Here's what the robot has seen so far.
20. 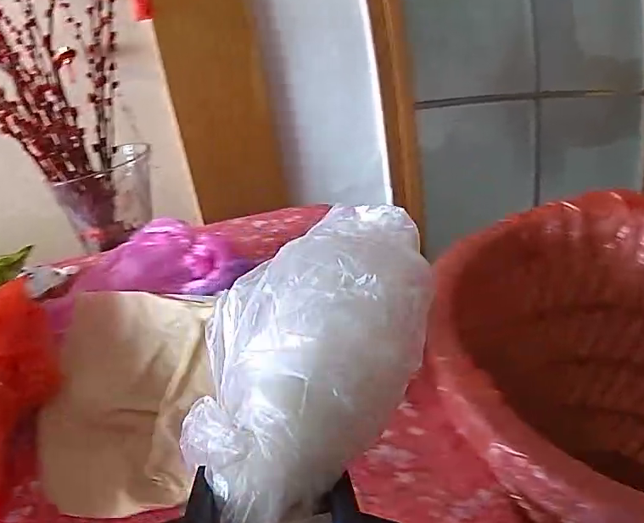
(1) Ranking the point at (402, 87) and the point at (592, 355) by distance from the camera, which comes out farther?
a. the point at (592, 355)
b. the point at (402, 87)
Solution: b
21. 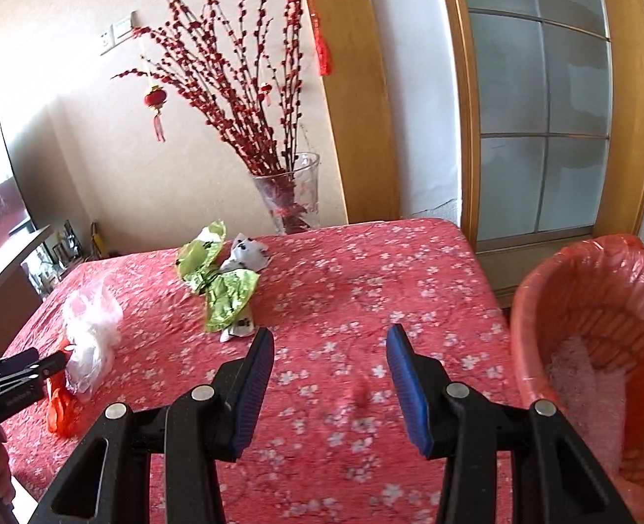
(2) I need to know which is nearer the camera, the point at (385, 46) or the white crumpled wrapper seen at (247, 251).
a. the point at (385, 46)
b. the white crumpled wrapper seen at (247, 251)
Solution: b
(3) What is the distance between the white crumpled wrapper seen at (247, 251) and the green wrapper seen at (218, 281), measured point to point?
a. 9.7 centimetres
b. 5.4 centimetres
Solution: b
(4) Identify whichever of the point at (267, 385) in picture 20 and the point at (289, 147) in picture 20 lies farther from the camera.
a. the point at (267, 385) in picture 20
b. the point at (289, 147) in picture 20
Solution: b
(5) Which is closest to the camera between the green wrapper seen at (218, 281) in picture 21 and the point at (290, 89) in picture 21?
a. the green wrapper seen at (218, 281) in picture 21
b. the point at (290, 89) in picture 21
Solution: a
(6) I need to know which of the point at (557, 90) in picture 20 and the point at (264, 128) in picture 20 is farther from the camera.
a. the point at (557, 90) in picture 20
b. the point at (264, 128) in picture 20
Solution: a
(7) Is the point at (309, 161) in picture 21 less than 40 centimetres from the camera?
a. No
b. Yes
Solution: a
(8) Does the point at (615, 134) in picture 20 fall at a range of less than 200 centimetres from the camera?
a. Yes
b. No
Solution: a
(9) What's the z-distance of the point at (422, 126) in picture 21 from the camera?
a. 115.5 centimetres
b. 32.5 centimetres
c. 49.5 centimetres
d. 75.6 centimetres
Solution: d
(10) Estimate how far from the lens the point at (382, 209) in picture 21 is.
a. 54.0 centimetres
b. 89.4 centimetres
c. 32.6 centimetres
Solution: b
